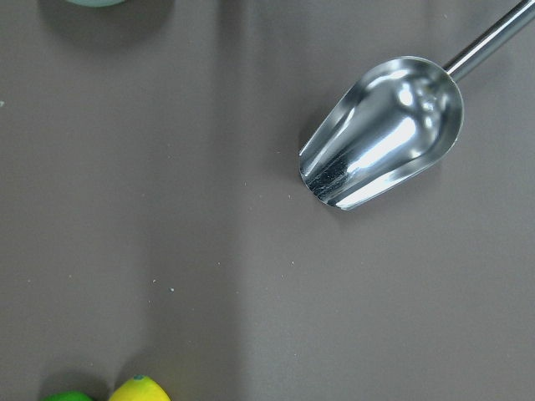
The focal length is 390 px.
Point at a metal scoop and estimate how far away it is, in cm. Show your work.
Pixel: (396, 121)
Opposite edges: (401, 57), (450, 148)
Apparent size = √((450 - 401)² + (148 - 57)²) = 103 px
Physical size ≈ 8.9 cm
Depth = focal length × physical size / apparent size = 390 × 8.9 / 103 = 33.7 cm
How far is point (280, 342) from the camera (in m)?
0.37
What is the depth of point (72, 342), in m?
0.38
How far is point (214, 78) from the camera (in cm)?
37.4
